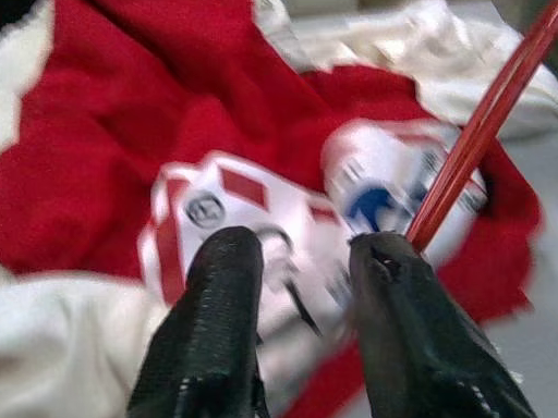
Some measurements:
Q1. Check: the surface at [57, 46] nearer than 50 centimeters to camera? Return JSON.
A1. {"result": true}

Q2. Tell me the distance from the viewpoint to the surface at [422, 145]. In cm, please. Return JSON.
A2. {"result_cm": 19.7}

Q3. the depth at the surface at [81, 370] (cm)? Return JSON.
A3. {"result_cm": 14.8}

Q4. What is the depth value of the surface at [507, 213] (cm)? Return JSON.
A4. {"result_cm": 21.7}

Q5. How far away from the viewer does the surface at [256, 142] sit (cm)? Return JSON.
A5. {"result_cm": 23.5}

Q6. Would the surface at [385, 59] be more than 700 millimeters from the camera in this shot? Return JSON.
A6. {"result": false}

